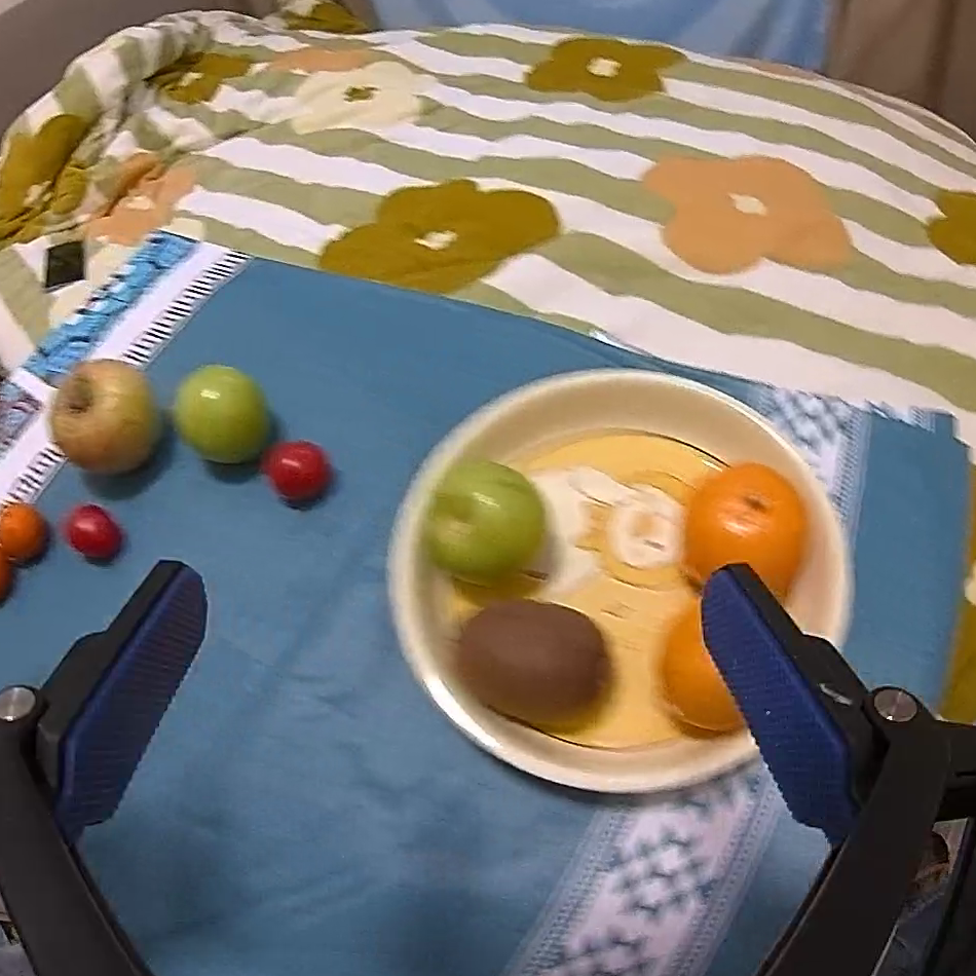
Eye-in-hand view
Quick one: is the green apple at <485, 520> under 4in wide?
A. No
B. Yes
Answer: B.
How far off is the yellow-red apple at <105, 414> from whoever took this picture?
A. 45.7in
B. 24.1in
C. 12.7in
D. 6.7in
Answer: C.
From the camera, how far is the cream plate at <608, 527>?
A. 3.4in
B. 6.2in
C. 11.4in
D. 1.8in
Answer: C.
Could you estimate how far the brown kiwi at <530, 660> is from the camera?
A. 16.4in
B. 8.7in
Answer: B.
